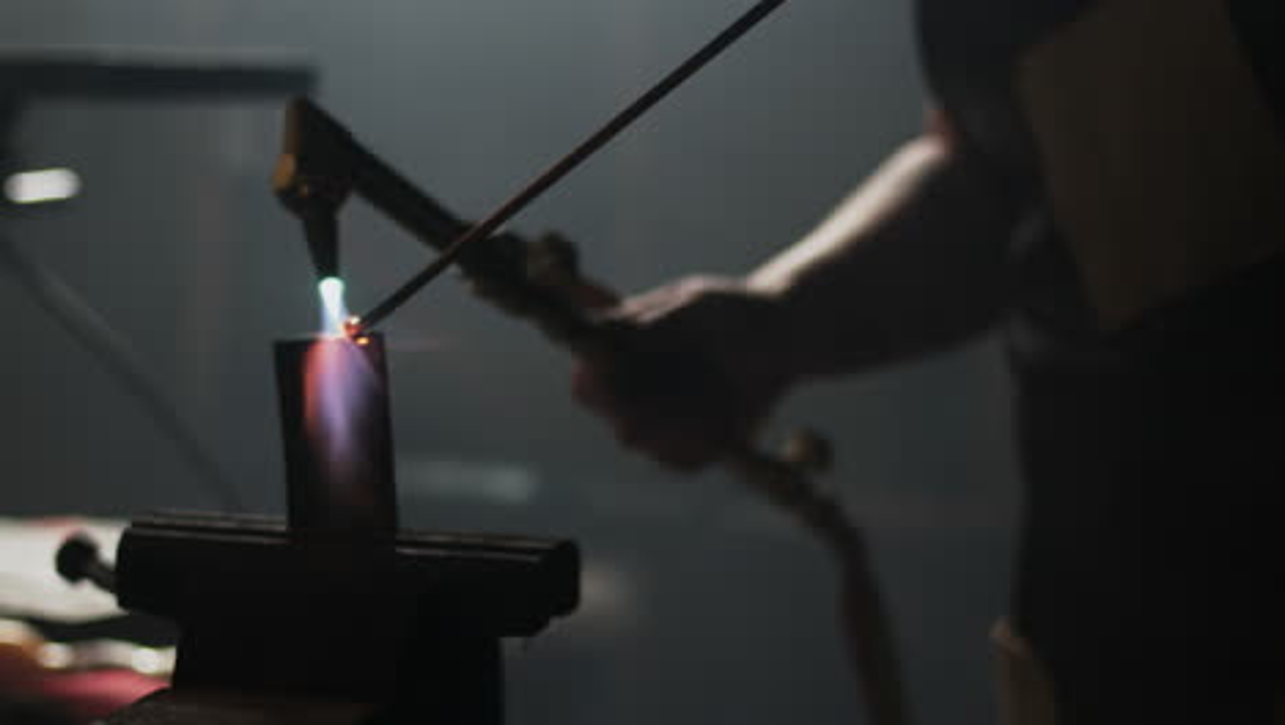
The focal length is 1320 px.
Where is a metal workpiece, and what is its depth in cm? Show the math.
Location: (336, 438)
Edge pixels: (325, 336), (347, 536)
Span in the image = √((347 - 325)² + (536 - 336)²) = 201 px
Actual span ≈ 9.0 cm
Distance from the camera = focal length · actual span / span in the image = 1320 · 9.0 / 201 = 59.1 cm
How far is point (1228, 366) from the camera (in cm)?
82.3
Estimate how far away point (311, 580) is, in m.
0.569
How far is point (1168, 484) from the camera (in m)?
0.862
